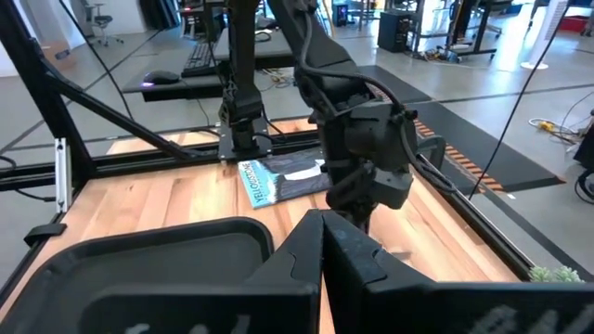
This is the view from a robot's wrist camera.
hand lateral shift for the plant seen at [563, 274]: 25.3cm to the right.
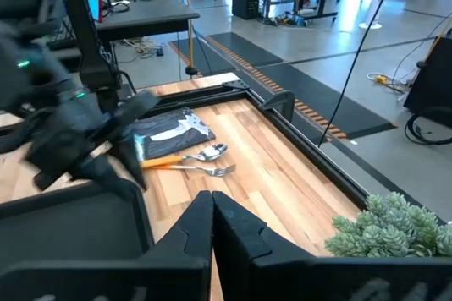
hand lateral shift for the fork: 4.3cm to the right.
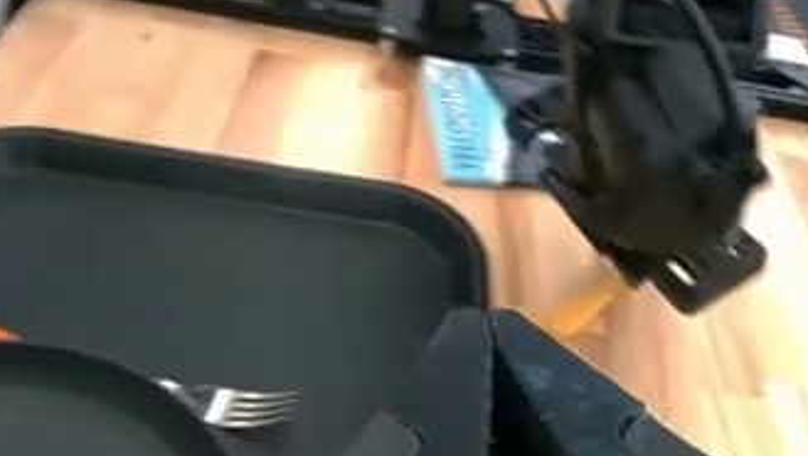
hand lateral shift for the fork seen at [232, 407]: 10.4cm to the left.
